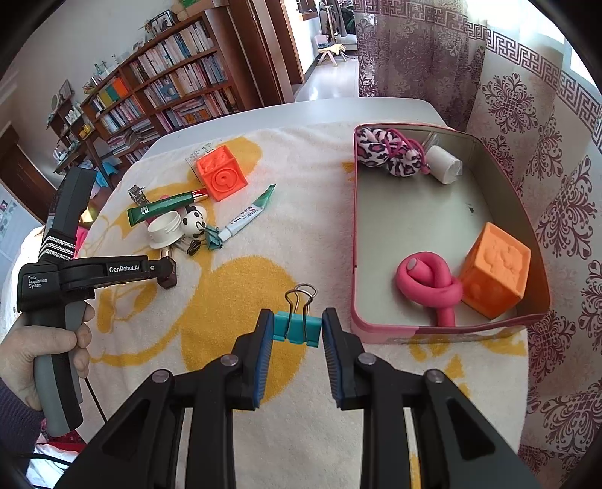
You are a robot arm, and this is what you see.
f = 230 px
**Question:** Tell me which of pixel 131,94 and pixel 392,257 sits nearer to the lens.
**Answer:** pixel 392,257

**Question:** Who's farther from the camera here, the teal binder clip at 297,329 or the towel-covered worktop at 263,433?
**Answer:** towel-covered worktop

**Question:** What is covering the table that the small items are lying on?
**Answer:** The table is covered with a cream-coloured cloth that has yellow patterns on it.

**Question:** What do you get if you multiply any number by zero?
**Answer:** Multiplying any number by zero gives zero.

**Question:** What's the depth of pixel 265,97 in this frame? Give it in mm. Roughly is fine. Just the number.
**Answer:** 1276

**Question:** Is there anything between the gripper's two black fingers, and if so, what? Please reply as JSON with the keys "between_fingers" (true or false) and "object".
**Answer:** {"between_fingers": true, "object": "teal binder clip"}

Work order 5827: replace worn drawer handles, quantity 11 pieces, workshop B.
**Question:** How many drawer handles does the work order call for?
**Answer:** 11 pieces

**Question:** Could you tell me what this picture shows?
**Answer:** A black gripper reaches over a cloth-covered table with small odds and ends and a tray of colourful items, while a hand holds another device at the left and bookshelves stand in the background.

